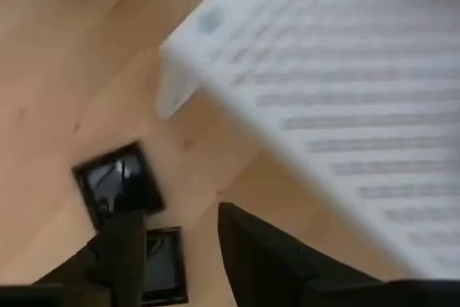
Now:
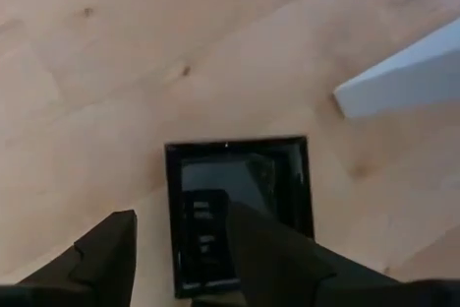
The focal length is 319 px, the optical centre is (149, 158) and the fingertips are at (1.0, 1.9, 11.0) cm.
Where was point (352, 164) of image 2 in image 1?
[181, 143]
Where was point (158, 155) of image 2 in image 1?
[70, 174]
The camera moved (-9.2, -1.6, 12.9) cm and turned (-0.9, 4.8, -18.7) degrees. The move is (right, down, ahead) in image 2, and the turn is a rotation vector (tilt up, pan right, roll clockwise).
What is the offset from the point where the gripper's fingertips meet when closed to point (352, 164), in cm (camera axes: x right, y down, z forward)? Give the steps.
Match in image 1: (181, 143)
Lens distortion: small
Without the rotation = (181, 143) rotated by (0.9, -4.8, 18.7) degrees = (159, 145)
Shift in x = 159 − 352 = -193 px
Pixels from centre = 159 − 149 = 10 px
Depth = (focal length × move right − pixels from centre × move ahead) / shift = (319 × (-9.2) − 10 × 12.9) / (-193) = (-2934.8 − 129) / (-193) = -3063.8 / (-193) = 15.9 cm
Right of the camera = (x − centre x) × depth / focal length = (352 − 149) × 15.9 / 319 = 10.1 cm
Down from the camera = (y − centre y) × depth / focal length = (164 − 158) × 15.9 / 319 = 0.3 cm
Offset = (right, down, depth) − fingertips = (10.1, 0.3, 15.9) − (1.0, 1.9, 11.0) = (9.1, -1.6, 4.9) cm
Between the fingers? no
